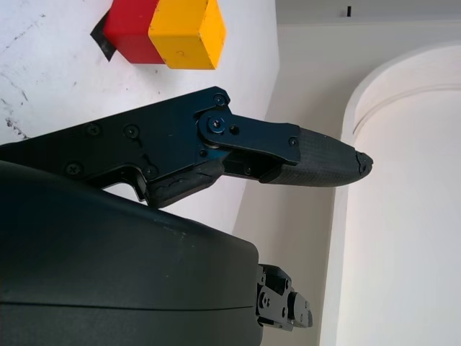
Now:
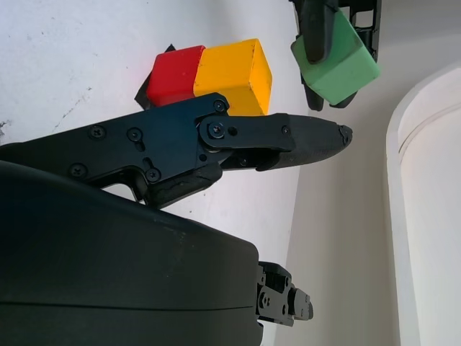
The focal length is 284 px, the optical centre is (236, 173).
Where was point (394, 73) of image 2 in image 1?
[363, 52]
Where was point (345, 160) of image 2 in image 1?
hidden
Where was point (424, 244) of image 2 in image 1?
[360, 212]
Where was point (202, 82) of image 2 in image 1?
[156, 27]
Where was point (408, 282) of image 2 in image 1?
[339, 242]
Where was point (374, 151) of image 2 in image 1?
[333, 125]
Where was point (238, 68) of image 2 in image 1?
[191, 18]
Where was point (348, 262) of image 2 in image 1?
[294, 223]
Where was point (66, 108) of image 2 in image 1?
[18, 30]
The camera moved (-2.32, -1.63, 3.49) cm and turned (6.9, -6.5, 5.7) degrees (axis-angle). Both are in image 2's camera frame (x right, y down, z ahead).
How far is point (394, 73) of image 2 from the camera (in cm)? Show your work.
Match in image 1: (363, 52)
Lens distortion: small
Without the rotation = (363, 52) rotated by (-6.9, 6.5, -5.7) degrees = (385, 72)
Parallax in x = 385 − 394 = -9 px, too small to triangulate
Depth ≈ 122.4 cm
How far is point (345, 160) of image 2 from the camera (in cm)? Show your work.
Match in image 1: hidden, so can't triangulate
Depth ≈ 107.5 cm
